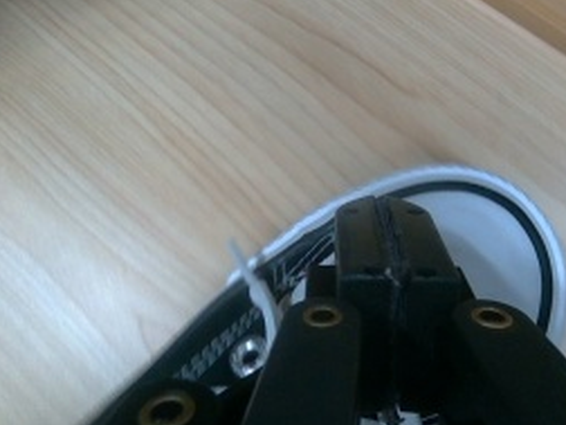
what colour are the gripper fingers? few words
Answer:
Black
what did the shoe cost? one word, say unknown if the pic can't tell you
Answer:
Unknown
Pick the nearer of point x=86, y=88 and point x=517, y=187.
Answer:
point x=517, y=187
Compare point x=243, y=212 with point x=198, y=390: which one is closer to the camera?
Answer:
point x=198, y=390
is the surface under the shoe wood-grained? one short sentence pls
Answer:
Yes, the surface has a wood grain look.
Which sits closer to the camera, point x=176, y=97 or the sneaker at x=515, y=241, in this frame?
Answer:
sneaker at x=515, y=241
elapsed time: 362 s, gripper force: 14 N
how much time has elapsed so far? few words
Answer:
362 s
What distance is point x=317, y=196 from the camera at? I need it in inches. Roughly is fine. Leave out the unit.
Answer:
7
